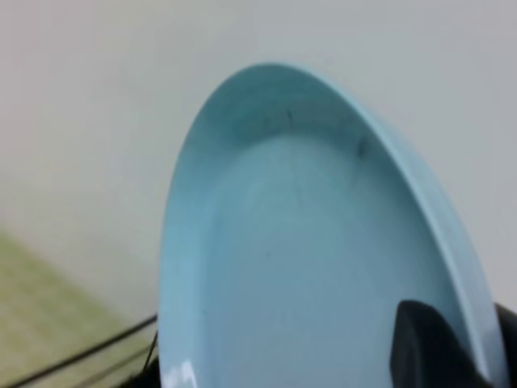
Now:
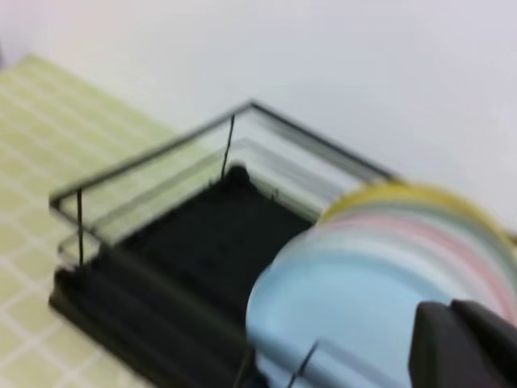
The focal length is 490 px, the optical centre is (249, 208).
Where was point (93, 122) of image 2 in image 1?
[14, 317]
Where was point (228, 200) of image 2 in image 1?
out of view
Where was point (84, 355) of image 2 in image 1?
out of view
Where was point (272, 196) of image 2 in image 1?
out of view
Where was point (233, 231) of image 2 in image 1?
out of view
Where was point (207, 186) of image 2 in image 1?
out of view
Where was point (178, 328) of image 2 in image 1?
out of view
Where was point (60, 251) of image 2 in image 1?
out of view
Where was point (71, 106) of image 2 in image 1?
out of view
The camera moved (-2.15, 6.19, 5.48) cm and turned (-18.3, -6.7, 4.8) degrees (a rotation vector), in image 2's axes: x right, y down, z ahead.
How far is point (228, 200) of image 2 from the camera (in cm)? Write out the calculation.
Match in image 1: out of view, so can't triangulate
Depth by eye ≈ 58.7 cm
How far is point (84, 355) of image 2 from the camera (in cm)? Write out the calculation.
Match in image 1: out of view, so can't triangulate
Depth by eye ≈ 41.8 cm
